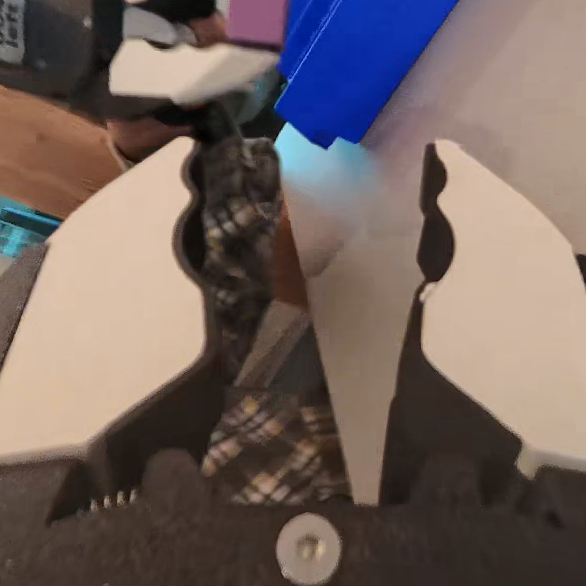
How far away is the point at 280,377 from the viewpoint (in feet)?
2.10

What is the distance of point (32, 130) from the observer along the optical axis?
0.75 m

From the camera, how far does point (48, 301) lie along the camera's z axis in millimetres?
83

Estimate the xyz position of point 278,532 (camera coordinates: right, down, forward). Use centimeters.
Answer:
(-0.1, 2.1, 5.7)

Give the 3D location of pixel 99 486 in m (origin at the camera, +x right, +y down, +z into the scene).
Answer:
(-0.023, 0.021, 0.070)

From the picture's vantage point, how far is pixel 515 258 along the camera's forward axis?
89mm

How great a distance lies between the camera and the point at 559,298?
0.270 feet

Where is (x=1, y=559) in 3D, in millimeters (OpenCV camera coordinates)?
(-28, 24, 59)

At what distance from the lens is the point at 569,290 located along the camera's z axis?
84 millimetres

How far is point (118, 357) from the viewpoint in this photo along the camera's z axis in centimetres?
7.6

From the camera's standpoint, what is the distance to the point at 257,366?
2.298ft

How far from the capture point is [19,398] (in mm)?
72
